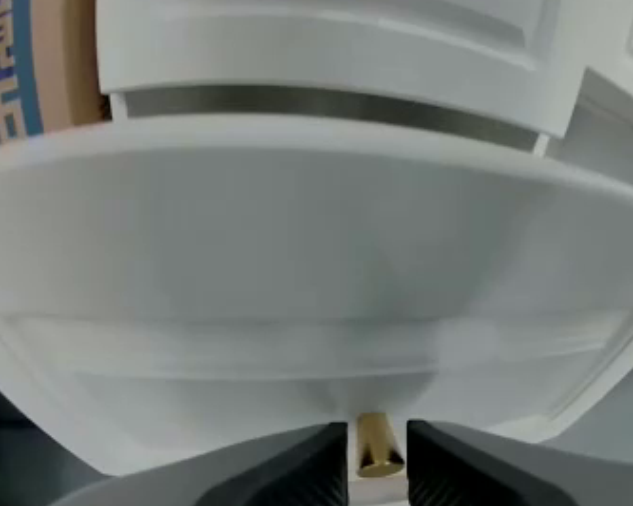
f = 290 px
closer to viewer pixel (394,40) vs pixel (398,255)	Pixel (398,255).
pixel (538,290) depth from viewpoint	79 millimetres.
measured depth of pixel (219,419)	107 millimetres.
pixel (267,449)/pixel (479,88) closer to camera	Pixel (267,449).
